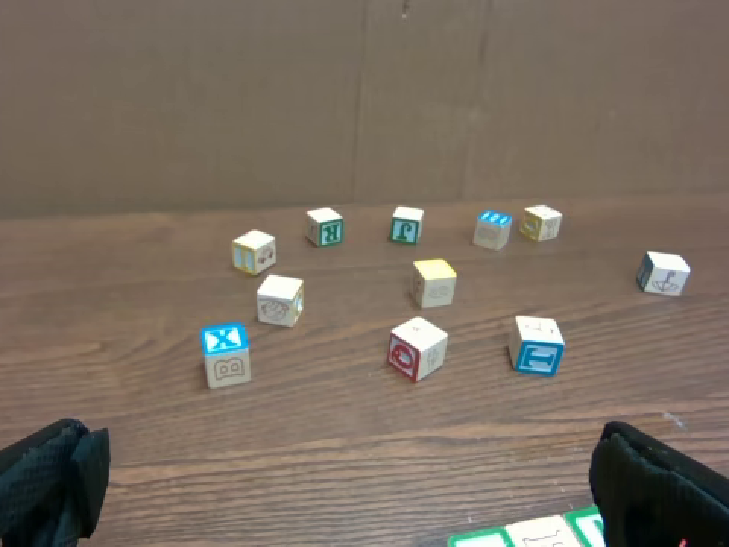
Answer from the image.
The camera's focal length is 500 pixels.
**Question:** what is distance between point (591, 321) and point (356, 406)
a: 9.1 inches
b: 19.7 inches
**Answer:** a

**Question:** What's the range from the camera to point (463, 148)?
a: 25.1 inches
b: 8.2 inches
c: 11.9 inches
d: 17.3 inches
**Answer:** a

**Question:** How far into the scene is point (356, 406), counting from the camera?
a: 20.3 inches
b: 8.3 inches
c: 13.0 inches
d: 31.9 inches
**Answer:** c

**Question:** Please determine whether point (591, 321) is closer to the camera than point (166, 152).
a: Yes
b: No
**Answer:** a

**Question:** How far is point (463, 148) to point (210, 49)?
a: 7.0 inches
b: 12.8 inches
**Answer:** b

